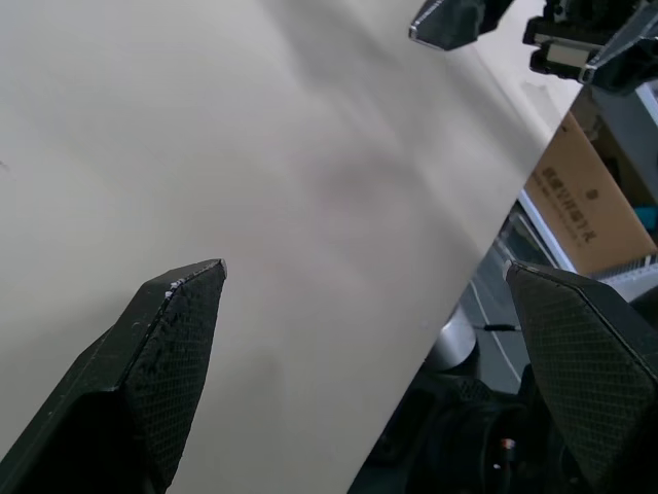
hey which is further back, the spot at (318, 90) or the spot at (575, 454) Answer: spot at (318, 90)
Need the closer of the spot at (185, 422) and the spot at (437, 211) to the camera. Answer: spot at (185, 422)
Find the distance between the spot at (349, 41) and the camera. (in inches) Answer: 8.2
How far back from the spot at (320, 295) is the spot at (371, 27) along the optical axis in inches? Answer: 3.6
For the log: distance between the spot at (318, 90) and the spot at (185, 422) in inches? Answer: 5.7
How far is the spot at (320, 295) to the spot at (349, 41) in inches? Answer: 5.6
